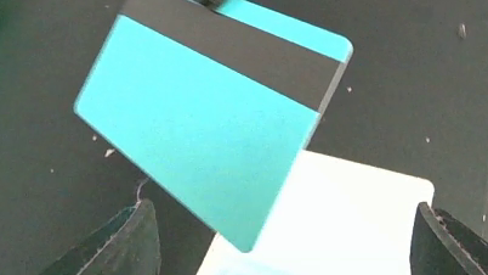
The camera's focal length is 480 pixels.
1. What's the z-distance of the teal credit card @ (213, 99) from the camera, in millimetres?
Close to 121 millimetres.
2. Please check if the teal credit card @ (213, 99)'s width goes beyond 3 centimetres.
Yes
